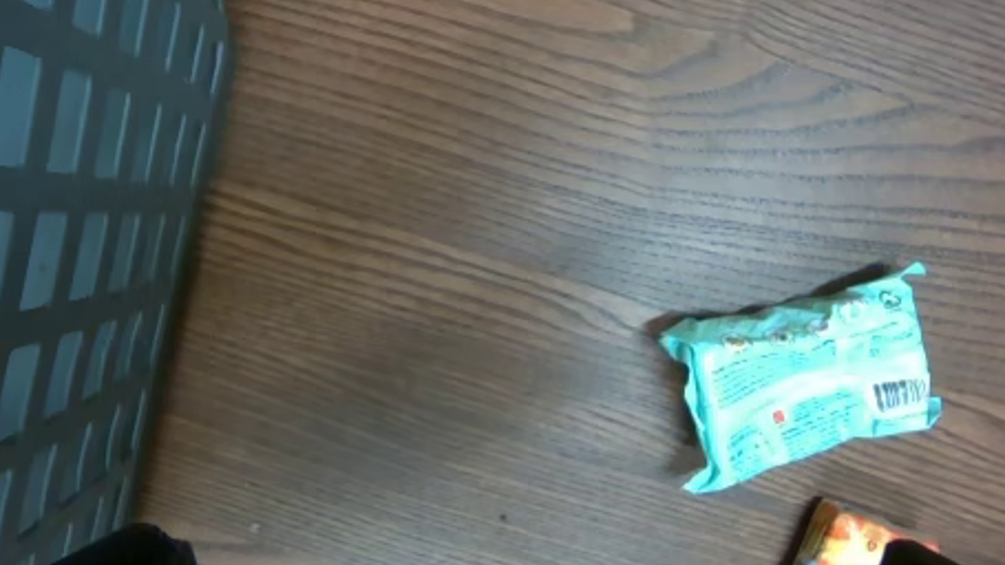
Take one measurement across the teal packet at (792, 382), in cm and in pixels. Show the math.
Real size ≈ 10.9 cm
Opposite edges: (691, 407), (925, 350)
Apparent size = √((925 − 691)² + (407 − 350)²) = 241 px
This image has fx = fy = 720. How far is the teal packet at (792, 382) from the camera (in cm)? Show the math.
Depth = focal length × real size / apparent size = 720 × 10.9 / 241 = 32.6 cm
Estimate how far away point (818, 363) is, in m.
0.310
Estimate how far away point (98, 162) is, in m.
0.201
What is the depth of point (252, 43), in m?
0.316
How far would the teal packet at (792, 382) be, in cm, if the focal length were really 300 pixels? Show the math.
Depth = focal length × real size / apparent size = 300 × 10.9 / 241 = 13.6 cm
